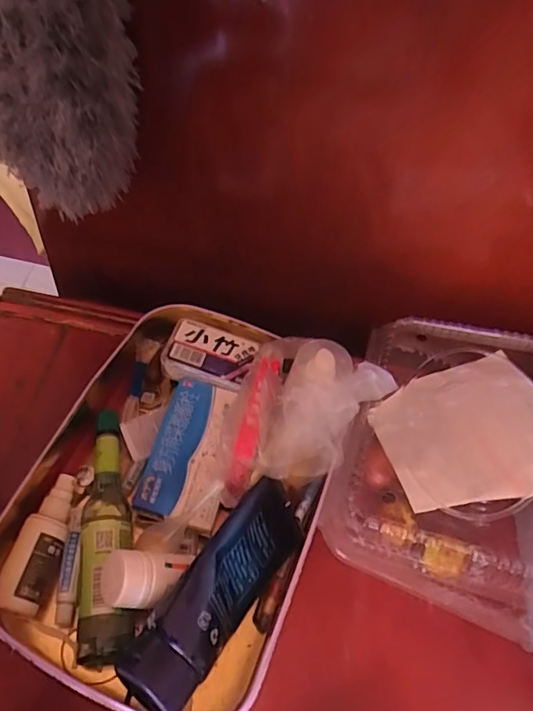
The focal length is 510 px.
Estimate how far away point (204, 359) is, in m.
0.450
